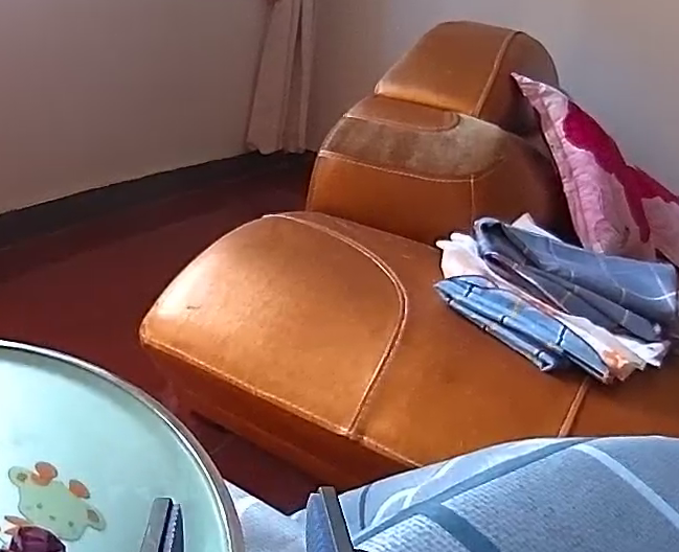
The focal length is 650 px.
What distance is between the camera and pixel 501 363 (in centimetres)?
85.0

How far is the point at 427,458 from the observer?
0.762 m

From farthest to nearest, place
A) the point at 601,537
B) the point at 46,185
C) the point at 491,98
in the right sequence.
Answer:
the point at 46,185
the point at 491,98
the point at 601,537

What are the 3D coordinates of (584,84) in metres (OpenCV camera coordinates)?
(0.980, -0.767, 2.353)

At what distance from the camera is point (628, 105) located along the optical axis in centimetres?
230.0

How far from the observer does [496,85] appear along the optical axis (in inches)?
54.64

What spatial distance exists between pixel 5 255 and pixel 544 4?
2147 mm

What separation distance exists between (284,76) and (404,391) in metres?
2.005

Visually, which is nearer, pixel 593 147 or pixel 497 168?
pixel 497 168

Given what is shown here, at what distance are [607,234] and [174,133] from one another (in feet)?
5.107

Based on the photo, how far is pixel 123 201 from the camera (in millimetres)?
2104

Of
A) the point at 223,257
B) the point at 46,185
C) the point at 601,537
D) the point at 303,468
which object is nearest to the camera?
the point at 601,537

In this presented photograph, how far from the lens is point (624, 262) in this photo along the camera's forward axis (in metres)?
1.068

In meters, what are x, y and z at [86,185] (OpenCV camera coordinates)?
(-0.802, -0.306, 1.953)

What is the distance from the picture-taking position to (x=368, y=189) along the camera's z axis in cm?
122.4

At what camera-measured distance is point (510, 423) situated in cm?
77.7

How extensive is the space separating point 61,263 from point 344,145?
36.09 inches

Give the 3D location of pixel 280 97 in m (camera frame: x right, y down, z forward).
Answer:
(-0.224, -0.738, 2.592)

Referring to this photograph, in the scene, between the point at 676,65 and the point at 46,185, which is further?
the point at 676,65

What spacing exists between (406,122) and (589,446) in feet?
3.456

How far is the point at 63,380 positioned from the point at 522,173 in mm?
1170

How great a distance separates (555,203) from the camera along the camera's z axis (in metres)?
1.380

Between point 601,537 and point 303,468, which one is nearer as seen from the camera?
point 601,537
